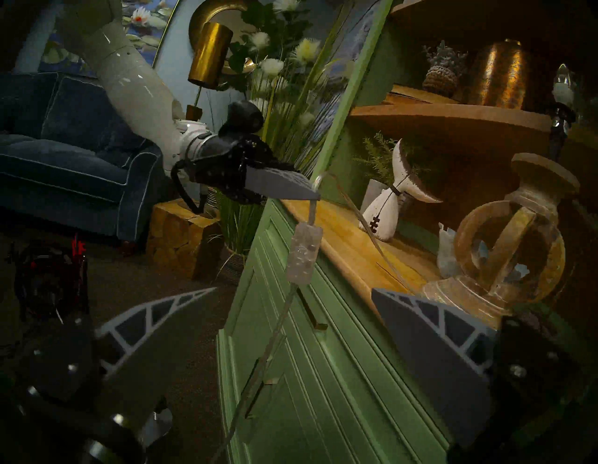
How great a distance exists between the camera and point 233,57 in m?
1.564

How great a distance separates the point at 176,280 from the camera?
130.1cm

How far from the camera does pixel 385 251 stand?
1.514ft

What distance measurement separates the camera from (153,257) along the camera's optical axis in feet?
4.523

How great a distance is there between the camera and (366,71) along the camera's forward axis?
2.293ft

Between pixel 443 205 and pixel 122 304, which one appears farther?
pixel 122 304

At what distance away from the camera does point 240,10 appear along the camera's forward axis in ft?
5.235

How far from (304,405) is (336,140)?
74.3cm

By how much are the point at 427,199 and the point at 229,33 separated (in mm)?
1754

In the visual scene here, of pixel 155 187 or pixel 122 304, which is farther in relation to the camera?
pixel 155 187

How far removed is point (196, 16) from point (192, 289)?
2.135m

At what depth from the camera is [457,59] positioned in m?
0.507

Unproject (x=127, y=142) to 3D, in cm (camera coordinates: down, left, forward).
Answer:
(-54.9, 105.0, 127.8)

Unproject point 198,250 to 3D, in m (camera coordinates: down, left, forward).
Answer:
(0.122, 0.565, 1.309)

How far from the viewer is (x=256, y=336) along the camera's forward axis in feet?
2.076

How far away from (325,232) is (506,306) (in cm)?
29.2

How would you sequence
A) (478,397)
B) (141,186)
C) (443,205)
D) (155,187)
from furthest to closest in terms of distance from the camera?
(155,187) > (141,186) > (443,205) > (478,397)

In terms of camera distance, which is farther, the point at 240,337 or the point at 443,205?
the point at 240,337

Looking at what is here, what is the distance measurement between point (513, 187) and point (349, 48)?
4.445 ft

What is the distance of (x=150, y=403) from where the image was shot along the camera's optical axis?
60mm

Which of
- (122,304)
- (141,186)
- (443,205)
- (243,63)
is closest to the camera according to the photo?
(443,205)

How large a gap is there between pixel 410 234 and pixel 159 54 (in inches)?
92.69

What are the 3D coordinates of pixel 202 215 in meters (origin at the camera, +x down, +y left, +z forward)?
(-0.094, 0.583, 1.412)
